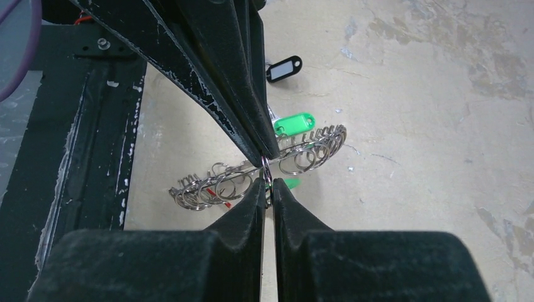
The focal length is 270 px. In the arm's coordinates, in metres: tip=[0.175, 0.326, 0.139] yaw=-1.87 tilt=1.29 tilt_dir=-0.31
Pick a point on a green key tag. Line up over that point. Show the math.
Green key tag: at (291, 125)
Spot straight below the gripper: (264, 220)
Gap right in the picture ≈ 0.028 m
Gap up in the picture ≈ 0.096 m
Picture right, in the arm's axes = (cos(yaw), sin(yaw)) = (cos(-1.87), sin(-1.87)) = (-0.295, -0.956)
Picture up, in the arm's axes = (-sin(yaw), cos(yaw)) = (0.956, -0.295)
Move = gap right × picture right + gap up × picture up = 0.028 × (-0.295, -0.956) + 0.096 × (0.956, -0.295) = (0.084, -0.055) m
Goal = tip + move = (0.175, 0.326) + (0.084, -0.055) = (0.259, 0.271) m
Distance to move = √(0.084² + (-0.055)²) = 0.100 m
Already lined up (within 0.02 m)? 0.100 ≥ 0.02, so no
